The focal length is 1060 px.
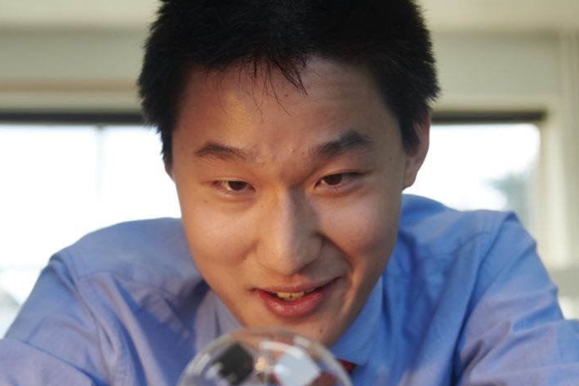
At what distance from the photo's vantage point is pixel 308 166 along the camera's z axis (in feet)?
3.25

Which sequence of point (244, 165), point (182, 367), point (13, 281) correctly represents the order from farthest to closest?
point (13, 281)
point (182, 367)
point (244, 165)

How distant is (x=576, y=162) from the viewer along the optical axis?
507 cm

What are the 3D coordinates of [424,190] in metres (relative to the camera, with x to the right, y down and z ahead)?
(0.67, -0.01, 5.25)

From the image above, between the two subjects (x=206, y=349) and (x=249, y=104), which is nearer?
(x=206, y=349)

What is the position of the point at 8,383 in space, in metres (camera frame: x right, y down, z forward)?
(-0.28, 0.19, 1.06)

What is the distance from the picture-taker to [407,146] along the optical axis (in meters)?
1.18

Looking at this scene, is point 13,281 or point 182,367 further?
point 13,281

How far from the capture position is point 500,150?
5.39 m

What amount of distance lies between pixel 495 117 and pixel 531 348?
4341 mm

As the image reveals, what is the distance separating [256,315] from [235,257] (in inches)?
2.8

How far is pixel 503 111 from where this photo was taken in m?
5.34

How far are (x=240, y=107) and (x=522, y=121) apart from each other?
457cm

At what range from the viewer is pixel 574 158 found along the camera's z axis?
5082 mm

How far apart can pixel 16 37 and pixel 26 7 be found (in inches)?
11.1

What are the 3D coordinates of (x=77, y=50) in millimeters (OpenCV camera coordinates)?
(-1017, -676, 5173)

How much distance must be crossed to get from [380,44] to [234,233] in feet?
0.80

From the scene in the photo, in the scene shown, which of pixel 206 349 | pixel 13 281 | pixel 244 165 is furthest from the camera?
pixel 13 281

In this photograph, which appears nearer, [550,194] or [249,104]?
[249,104]

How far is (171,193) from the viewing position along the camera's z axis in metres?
5.13

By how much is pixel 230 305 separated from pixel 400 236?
0.33 meters

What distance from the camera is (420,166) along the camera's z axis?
1253mm

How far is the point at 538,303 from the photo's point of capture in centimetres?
119
